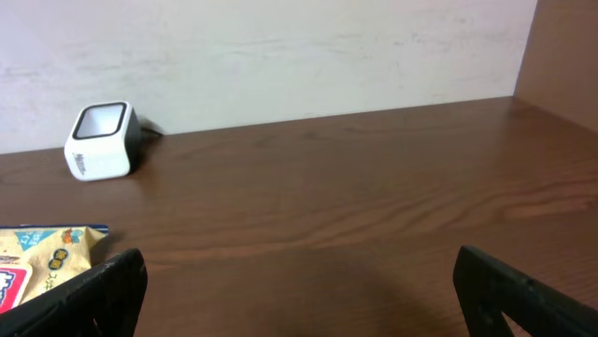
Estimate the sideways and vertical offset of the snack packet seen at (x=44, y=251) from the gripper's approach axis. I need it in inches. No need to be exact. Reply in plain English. In gripper coordinates, pointing the fingers straight at the snack packet seen at (x=44, y=251) calls for a shift of 9 in to the left and 5 in down.
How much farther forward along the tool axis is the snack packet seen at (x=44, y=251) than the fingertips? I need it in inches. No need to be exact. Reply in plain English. The fingertips would draw even with the snack packet seen at (x=44, y=251) after a forward move of 6 in.
